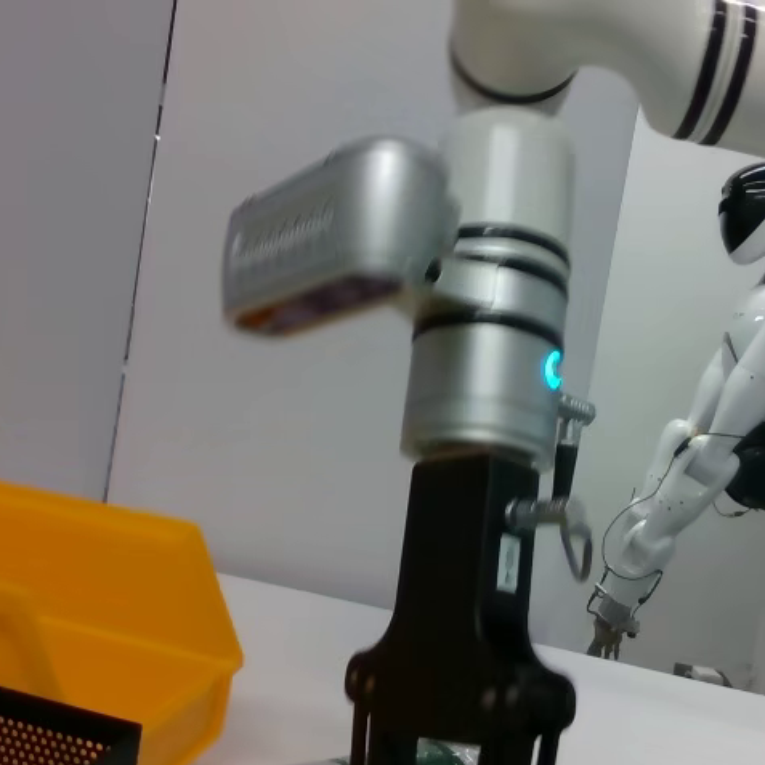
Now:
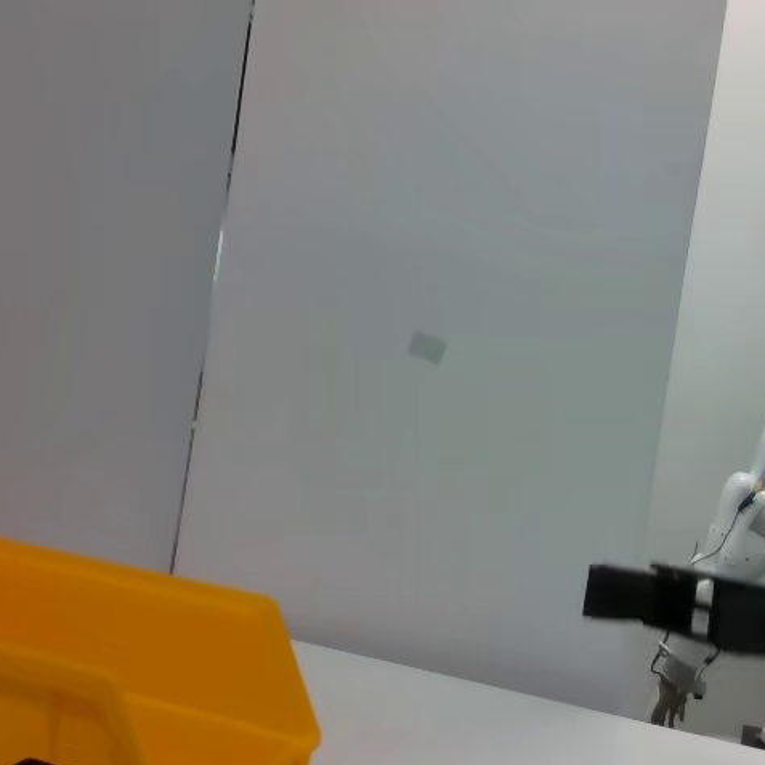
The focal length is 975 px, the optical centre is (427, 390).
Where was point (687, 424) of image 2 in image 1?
[628, 372]
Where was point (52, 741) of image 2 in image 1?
out of view
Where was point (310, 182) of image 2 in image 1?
[244, 111]
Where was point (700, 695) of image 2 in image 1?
[633, 633]
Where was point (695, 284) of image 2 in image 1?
[640, 233]
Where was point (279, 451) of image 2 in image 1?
[213, 387]
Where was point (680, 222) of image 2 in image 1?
[616, 161]
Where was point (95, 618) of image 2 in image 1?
[14, 543]
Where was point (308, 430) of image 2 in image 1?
[243, 366]
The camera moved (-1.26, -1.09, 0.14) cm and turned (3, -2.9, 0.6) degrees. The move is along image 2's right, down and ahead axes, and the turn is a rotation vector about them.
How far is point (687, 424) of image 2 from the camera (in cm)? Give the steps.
Match in image 1: (628, 372)
Lens distortion: small
Without the rotation = (628, 372) rotated by (-3, 2.9, -0.6) degrees = (680, 421)
Parallax in x = 680 - 687 = -7 px, too small to triangulate
Depth by eye ≈ 265.3 cm
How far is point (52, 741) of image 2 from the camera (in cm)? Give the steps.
Match in image 1: out of view, so can't triangulate
Depth by eye ≈ 36.1 cm
